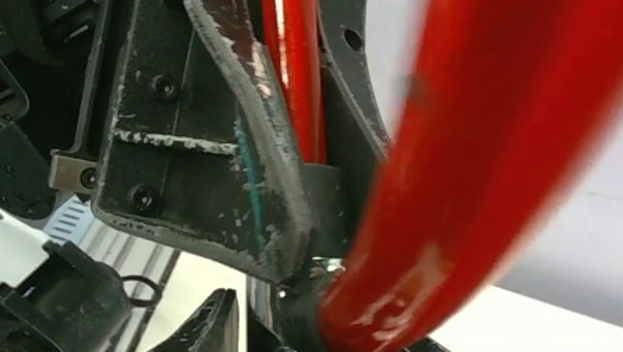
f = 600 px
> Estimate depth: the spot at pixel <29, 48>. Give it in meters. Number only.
0.242
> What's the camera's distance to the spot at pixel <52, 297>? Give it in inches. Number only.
15.1
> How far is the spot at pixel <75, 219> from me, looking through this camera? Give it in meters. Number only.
0.613
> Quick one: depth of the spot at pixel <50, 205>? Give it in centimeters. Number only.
28.0
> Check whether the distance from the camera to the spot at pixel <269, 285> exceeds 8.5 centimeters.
yes
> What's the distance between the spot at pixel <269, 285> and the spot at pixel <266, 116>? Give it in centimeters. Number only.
3.3
